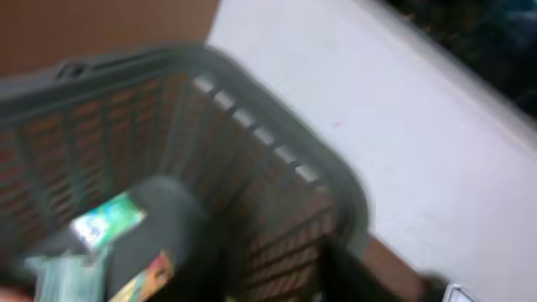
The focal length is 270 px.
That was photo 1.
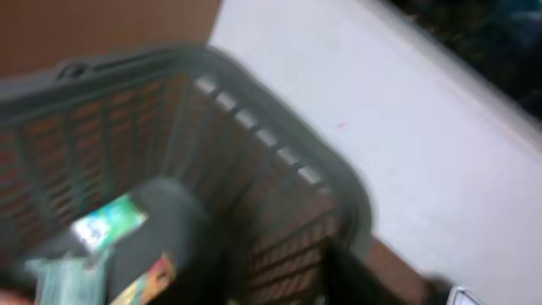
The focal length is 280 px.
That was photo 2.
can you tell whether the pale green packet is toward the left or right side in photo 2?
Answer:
left
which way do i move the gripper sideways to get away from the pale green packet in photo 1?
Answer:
right
